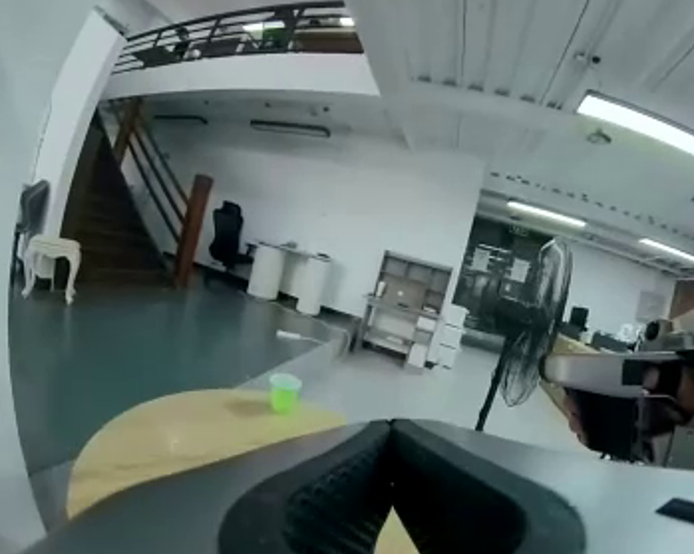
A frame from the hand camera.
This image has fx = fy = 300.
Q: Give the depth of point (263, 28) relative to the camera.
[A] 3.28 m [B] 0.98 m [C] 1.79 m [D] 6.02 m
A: [A]
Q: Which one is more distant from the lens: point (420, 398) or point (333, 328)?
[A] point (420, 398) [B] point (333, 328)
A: [B]
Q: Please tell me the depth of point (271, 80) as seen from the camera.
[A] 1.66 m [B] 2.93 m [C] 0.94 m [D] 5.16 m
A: [B]
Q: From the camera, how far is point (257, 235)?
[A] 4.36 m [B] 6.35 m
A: [A]
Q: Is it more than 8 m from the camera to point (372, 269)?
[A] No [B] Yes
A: [A]
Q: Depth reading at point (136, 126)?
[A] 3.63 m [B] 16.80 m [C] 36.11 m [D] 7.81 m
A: [A]
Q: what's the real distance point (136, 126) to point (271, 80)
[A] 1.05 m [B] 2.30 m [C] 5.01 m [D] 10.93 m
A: [B]
